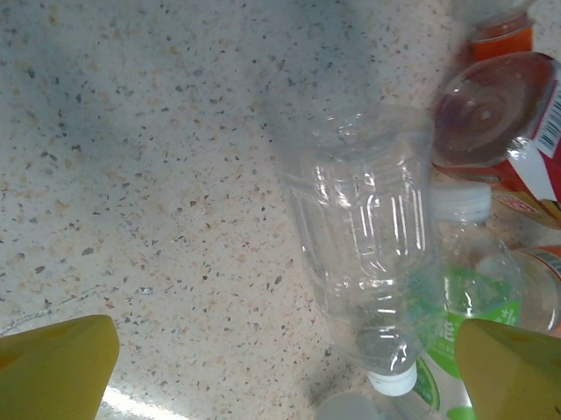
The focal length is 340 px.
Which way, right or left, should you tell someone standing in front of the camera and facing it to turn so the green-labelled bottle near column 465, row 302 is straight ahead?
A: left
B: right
A
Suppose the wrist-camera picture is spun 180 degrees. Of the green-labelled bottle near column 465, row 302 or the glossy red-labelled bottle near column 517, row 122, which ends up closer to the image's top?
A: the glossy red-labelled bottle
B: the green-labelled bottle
B
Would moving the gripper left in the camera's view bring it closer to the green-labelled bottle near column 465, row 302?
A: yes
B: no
B
